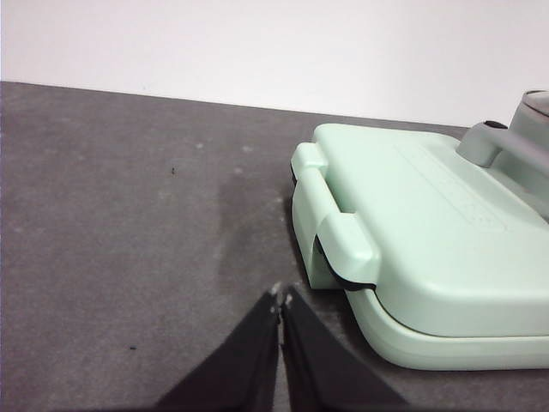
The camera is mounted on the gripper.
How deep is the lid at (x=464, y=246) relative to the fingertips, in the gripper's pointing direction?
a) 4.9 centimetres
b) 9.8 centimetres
b)
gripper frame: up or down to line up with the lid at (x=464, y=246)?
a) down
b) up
a)
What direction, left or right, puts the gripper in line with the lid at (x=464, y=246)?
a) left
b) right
b)
